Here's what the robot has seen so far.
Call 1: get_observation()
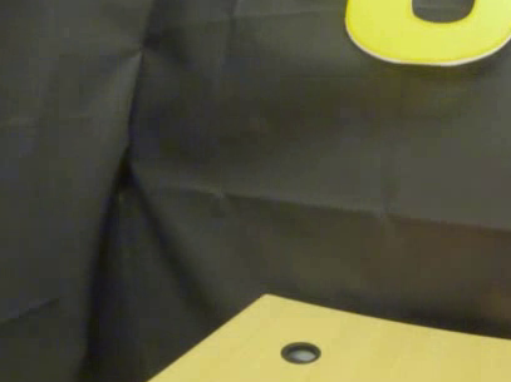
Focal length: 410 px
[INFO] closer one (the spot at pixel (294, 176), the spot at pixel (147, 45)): spot at pixel (294, 176)
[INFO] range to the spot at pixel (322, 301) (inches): 27.5
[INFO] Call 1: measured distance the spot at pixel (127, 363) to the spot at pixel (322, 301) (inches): 24.3
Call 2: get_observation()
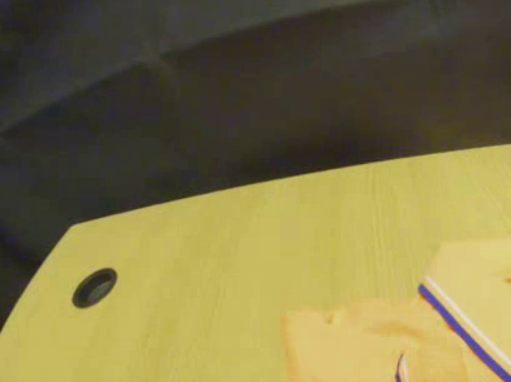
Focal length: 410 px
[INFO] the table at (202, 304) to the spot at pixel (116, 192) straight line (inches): 13.1
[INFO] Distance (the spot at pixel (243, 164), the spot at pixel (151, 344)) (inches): 10.9
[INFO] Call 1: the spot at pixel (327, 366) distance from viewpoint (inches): 18.6
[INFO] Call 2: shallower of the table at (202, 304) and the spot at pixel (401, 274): spot at pixel (401, 274)
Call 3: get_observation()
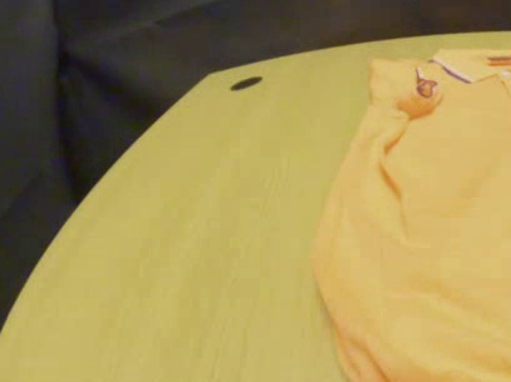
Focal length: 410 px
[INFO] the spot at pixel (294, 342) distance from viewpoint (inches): 8.5
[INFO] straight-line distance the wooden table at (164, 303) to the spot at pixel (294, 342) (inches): 4.7
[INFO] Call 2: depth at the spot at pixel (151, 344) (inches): 10.1
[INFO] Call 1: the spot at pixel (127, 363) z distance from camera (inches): 37.5
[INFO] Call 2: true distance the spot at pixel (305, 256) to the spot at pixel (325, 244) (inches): 0.7
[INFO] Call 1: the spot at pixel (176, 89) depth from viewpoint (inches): 33.5
